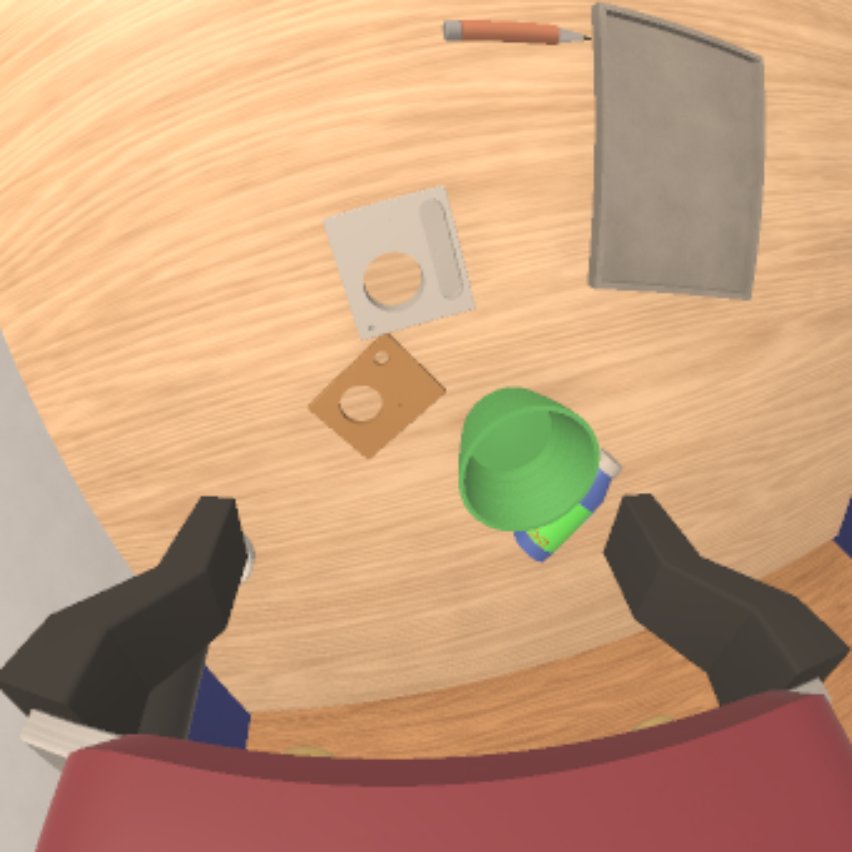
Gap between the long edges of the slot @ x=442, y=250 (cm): 1.9 centimetres
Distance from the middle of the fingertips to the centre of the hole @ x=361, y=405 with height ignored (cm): 11.2 centimetres
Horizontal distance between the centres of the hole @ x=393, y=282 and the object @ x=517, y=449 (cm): 18.1 centimetres
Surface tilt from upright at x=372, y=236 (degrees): 90°
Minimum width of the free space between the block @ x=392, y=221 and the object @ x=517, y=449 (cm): 7.8 centimetres
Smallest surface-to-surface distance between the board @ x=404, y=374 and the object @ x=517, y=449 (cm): 2.9 centimetres
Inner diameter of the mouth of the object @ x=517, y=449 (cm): 11.4 centimetres
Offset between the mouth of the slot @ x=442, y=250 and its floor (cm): 0.8 centimetres
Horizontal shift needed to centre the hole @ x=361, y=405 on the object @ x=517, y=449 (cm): 14.1 centimetres
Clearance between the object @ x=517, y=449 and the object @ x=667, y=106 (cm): 10.2 centimetres
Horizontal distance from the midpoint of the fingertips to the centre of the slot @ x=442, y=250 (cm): 5.0 centimetres
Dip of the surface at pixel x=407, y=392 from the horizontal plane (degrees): 1°
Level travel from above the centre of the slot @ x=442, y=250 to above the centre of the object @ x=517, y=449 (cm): 18.4 centimetres
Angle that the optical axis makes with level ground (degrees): 62°
